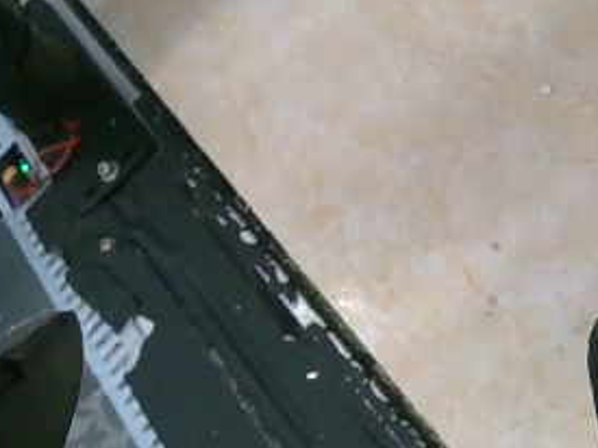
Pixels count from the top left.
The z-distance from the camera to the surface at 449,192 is 0.457 m.
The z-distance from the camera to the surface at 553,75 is 0.450 m.
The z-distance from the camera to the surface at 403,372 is 0.436 m.
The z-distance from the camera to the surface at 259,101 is 0.540 m.
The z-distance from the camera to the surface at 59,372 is 0.142 m.
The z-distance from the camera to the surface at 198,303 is 0.507 m.
